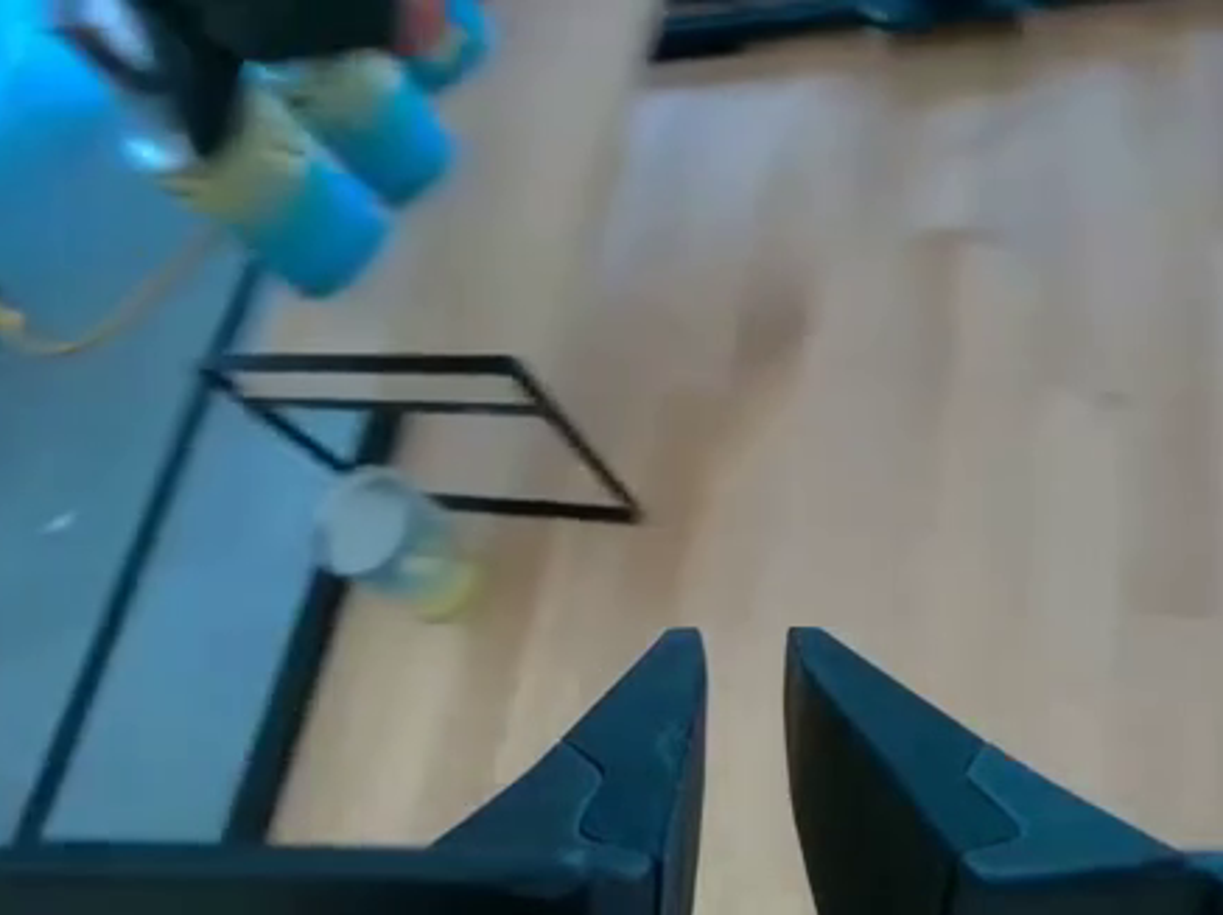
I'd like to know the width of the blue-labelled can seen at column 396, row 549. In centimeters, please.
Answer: 6.1 cm
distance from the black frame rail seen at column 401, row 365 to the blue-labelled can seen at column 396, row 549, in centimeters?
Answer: 11.5 cm
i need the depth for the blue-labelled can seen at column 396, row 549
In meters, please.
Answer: 0.507 m
